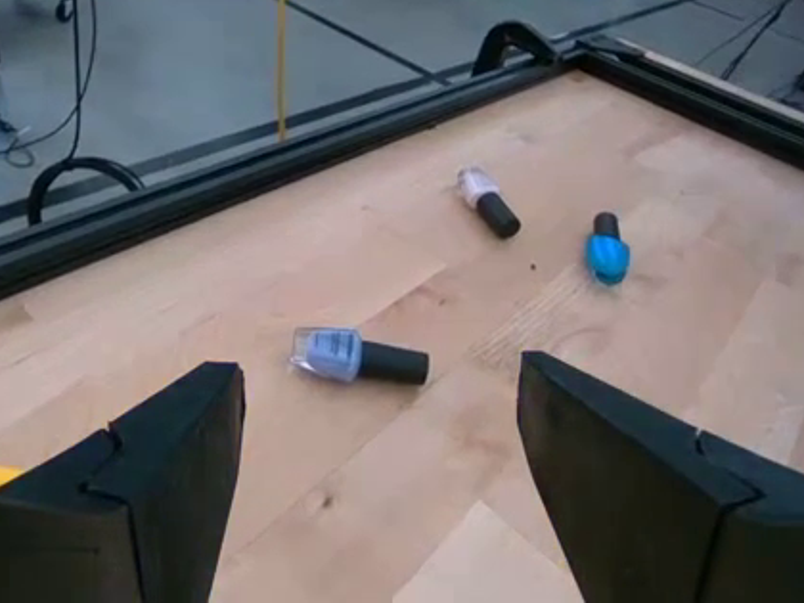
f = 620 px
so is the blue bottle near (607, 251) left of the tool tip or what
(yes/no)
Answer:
No.
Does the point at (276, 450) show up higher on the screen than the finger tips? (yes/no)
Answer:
No.
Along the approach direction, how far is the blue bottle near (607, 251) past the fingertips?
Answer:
Approximately 26.0 cm.
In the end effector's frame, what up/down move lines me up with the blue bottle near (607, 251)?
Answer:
6.5 cm down.
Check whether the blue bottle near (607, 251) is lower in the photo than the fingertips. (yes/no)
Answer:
No.
